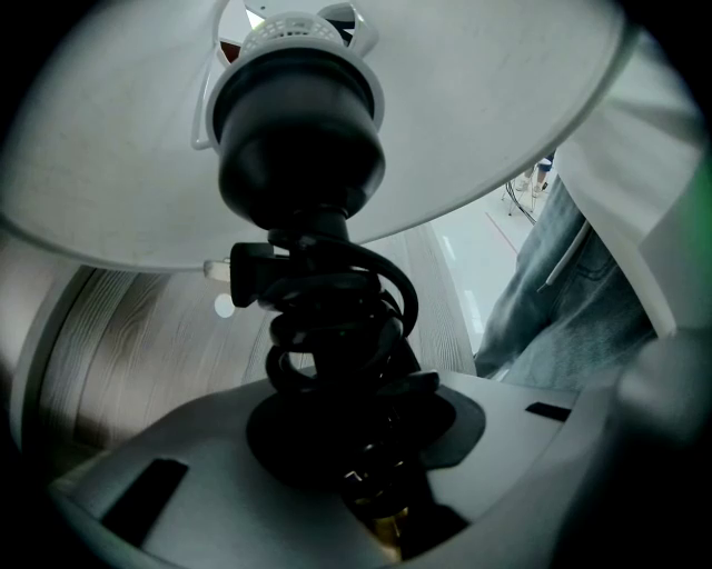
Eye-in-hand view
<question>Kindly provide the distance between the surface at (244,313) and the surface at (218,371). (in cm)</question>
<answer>15 centimeters</answer>
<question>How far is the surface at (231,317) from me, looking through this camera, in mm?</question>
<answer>324 millimeters</answer>
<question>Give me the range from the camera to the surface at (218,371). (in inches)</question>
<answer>10 inches</answer>
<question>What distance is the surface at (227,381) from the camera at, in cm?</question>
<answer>28 centimeters</answer>
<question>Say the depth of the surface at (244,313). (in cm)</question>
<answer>36 centimeters</answer>
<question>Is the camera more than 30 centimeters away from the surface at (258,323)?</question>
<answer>Yep</answer>
